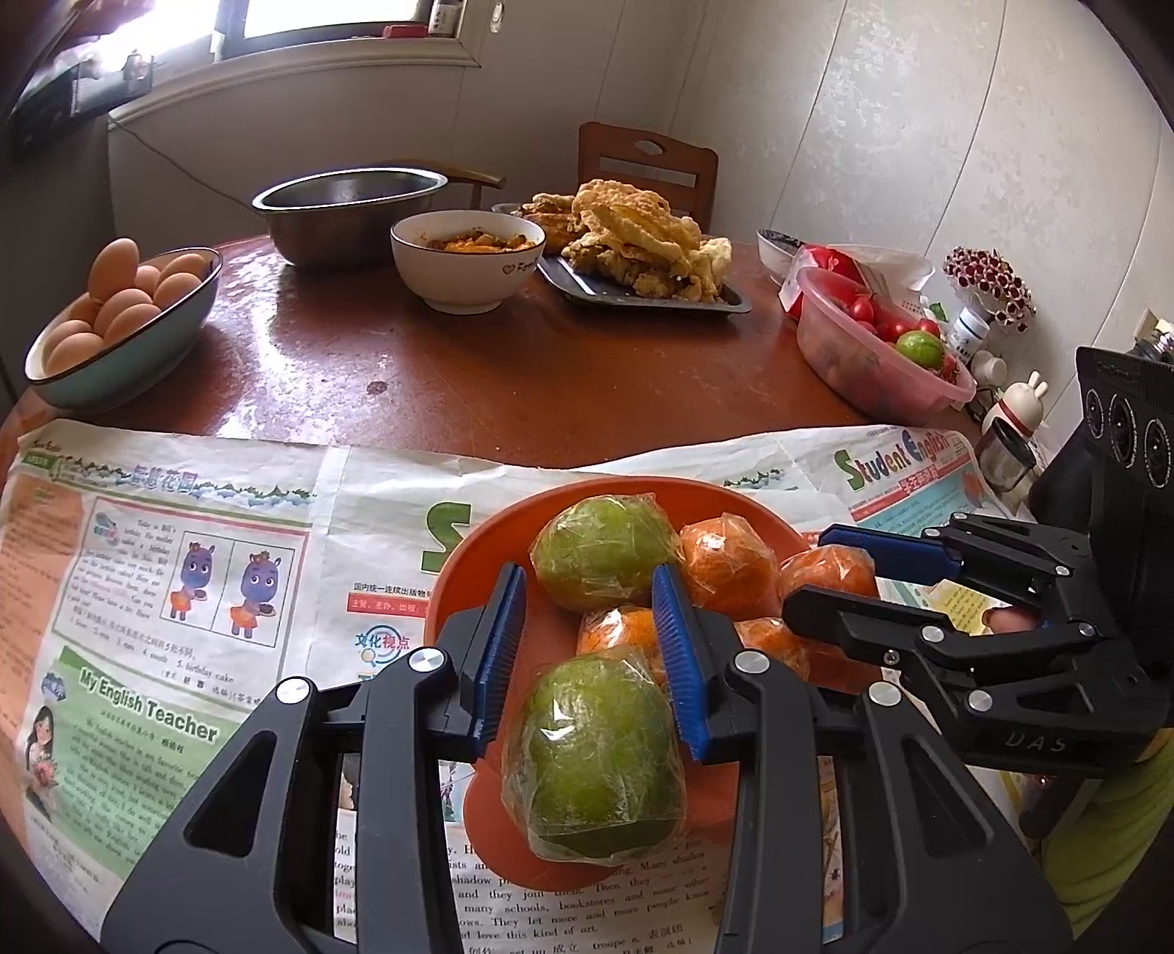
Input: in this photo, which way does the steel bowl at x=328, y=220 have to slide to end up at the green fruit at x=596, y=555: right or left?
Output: Right
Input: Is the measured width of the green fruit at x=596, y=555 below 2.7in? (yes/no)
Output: Yes
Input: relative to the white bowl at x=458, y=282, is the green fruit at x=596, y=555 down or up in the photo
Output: Down
